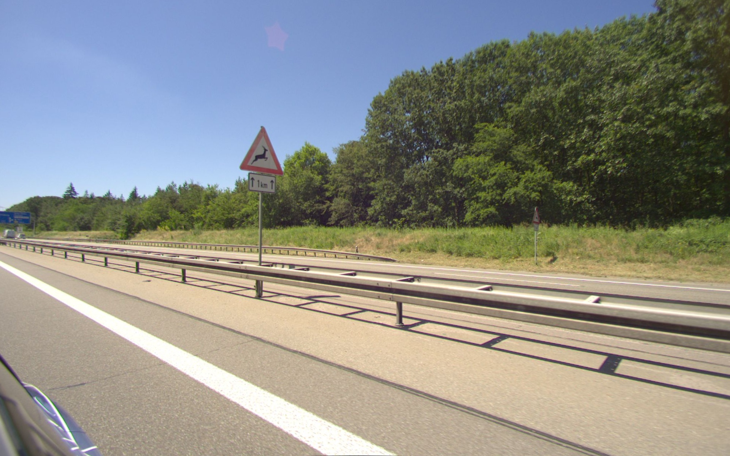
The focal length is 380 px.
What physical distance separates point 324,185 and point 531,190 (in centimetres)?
3684

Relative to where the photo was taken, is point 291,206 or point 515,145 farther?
point 291,206

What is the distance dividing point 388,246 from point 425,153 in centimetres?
1345

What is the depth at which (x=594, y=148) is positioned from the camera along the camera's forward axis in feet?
113

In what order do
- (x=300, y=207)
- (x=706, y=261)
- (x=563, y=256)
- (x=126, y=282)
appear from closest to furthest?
(x=126, y=282) → (x=706, y=261) → (x=563, y=256) → (x=300, y=207)

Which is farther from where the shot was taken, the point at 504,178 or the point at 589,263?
the point at 504,178

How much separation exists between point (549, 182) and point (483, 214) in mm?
6043

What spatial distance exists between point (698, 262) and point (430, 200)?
2424 centimetres

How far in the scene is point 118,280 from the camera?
1156cm

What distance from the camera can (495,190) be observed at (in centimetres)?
3308

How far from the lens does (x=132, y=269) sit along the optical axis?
50.5 feet

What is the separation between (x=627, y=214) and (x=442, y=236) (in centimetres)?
1634

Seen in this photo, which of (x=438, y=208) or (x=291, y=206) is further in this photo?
(x=291, y=206)

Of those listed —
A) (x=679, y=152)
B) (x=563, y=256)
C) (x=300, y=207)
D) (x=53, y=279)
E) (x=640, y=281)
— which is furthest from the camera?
(x=300, y=207)

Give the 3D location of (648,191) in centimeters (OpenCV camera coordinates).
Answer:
(2536, -298, 3327)

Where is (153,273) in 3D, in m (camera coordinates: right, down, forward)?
(-7.39, 1.63, 13.59)

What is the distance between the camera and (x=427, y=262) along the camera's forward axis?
89.0 feet

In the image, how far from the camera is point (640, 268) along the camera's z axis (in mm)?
19651

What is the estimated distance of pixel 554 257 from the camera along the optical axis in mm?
23208

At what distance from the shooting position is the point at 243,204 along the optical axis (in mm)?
73650

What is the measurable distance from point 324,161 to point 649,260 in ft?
157

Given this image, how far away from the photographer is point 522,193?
31.4 m

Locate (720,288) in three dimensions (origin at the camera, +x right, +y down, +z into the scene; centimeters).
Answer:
(1356, 224, 1426)
